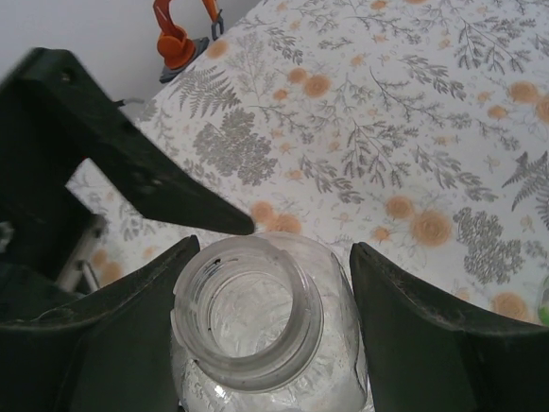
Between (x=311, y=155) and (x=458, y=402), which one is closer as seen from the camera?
(x=458, y=402)

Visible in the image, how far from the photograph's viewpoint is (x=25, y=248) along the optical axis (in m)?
0.171

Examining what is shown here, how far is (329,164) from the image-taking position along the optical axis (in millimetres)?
482

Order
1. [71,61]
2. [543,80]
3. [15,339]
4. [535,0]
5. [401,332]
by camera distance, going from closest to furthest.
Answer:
[15,339] → [401,332] → [71,61] → [543,80] → [535,0]

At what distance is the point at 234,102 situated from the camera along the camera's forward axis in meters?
0.582

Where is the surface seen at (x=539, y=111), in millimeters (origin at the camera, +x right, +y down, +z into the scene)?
(301, -107, 411)

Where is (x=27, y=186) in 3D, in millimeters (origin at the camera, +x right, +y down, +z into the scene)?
(-107, -8, 161)

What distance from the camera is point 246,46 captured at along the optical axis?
0.622m

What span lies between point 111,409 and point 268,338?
0.142ft

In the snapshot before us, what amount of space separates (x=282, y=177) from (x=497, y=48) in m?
0.319

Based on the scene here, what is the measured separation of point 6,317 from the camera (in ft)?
0.513

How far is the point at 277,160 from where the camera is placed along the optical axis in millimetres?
514

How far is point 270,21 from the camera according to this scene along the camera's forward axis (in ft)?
2.047

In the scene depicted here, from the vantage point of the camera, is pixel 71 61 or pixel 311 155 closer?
pixel 71 61

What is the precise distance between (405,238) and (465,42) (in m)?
0.281

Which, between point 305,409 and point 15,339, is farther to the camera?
point 305,409

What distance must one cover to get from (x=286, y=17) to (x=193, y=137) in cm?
25.7

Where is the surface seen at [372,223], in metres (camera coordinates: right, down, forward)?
(0.115, 0.020, 0.434)

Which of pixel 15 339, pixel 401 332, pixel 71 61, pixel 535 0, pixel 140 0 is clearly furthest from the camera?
pixel 140 0

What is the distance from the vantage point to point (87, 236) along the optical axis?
0.202m

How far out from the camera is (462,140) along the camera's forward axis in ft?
1.415

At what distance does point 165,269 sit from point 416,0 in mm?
582

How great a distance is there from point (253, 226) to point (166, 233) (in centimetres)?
36.4
